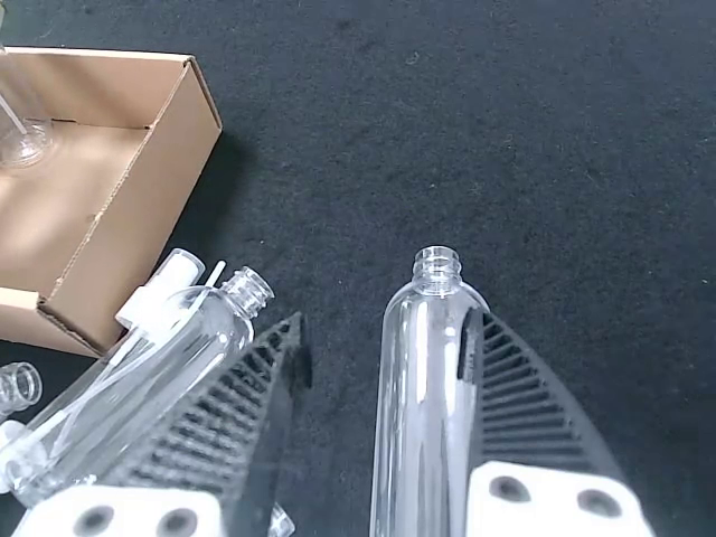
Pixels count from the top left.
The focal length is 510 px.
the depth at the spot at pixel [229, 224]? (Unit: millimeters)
That's 264 mm.
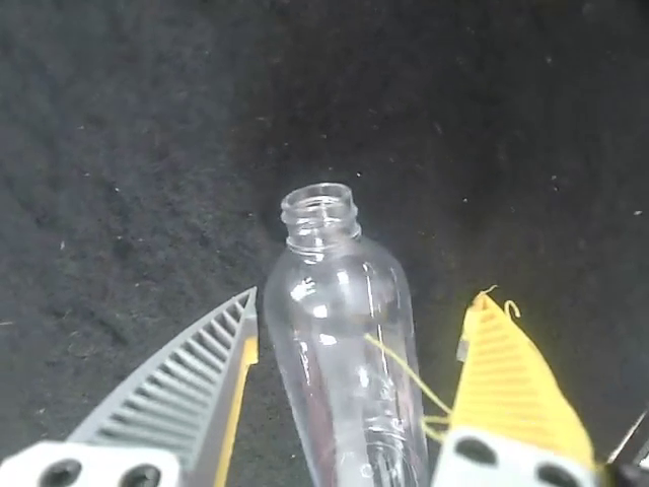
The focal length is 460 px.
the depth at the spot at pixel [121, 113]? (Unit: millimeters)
That's 132 mm.
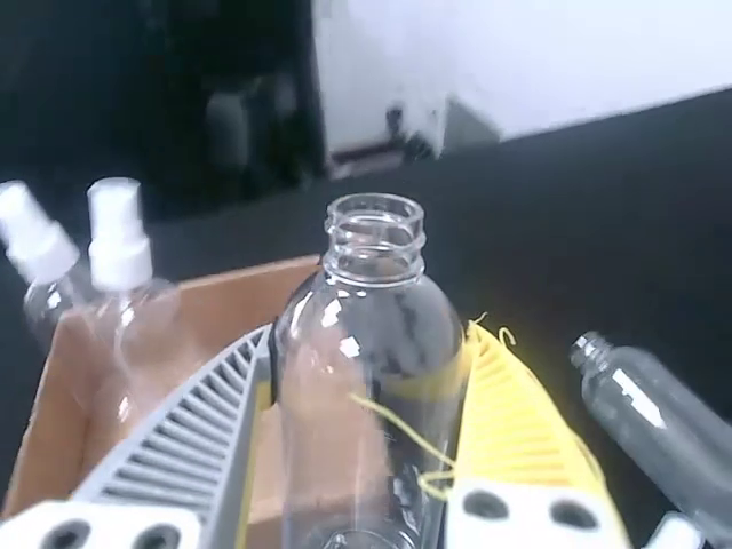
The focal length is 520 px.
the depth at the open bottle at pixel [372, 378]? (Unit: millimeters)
That's 103 mm.
